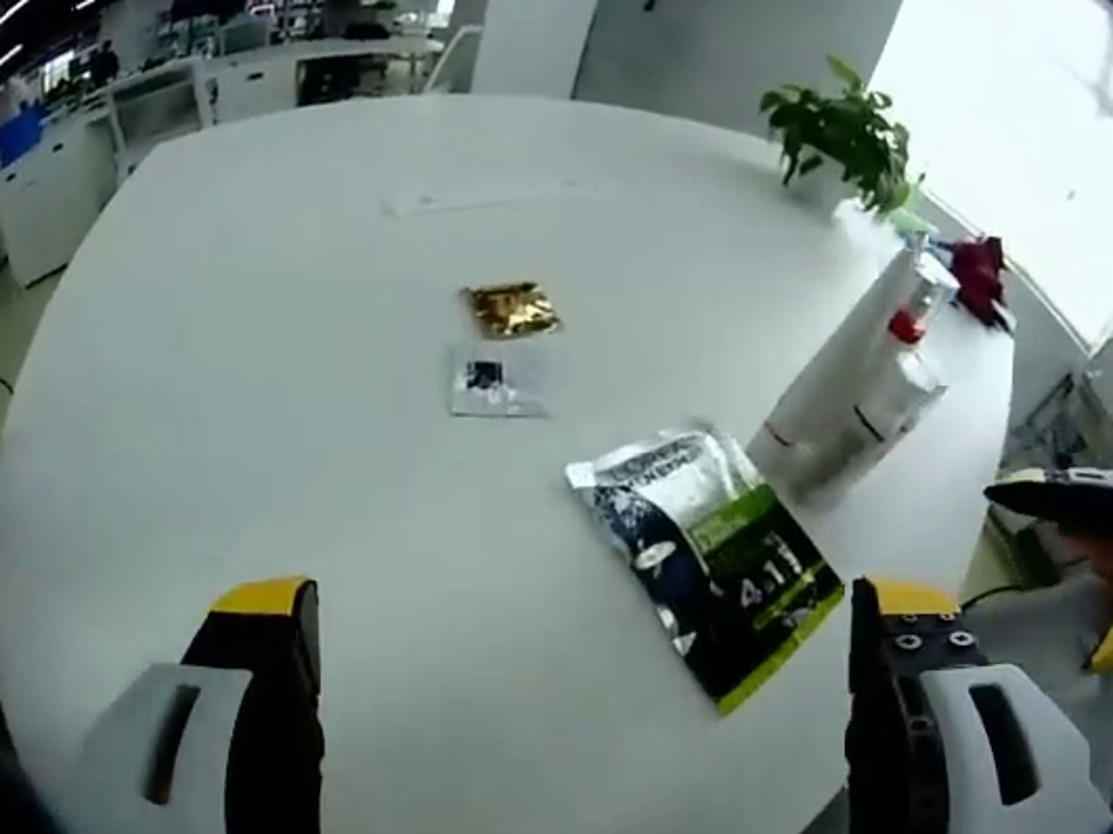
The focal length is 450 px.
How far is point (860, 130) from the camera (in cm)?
65.8
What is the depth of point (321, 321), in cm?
27.6
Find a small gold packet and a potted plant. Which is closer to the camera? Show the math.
Small gold packet: at (508, 311), depth: about 32.9 cm
Potted plant: at (839, 139), depth: about 68.9 cm
Depths: 32.9 < 68.9
Closer to the camera: small gold packet
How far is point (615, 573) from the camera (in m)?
0.211
